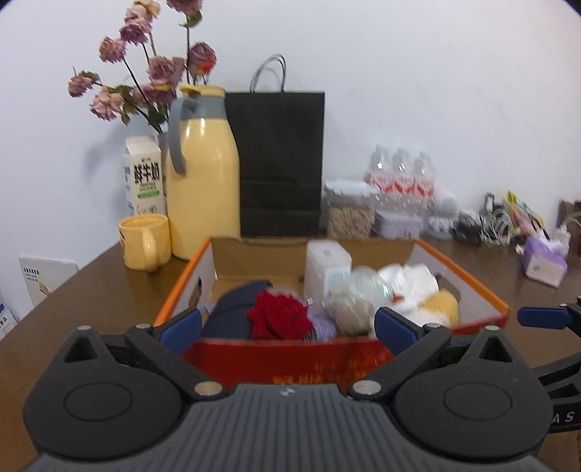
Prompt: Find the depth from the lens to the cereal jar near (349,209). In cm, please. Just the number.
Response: 58

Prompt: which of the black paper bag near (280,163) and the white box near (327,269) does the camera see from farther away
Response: black paper bag

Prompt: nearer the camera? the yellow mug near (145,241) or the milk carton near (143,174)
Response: yellow mug

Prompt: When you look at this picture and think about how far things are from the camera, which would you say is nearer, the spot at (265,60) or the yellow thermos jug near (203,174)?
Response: yellow thermos jug near (203,174)

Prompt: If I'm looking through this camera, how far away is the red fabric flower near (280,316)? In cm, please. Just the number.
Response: 22

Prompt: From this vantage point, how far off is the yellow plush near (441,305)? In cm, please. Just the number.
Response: 25

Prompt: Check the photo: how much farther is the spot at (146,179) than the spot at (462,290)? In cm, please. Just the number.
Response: 22

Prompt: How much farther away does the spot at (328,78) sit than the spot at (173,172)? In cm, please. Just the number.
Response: 18

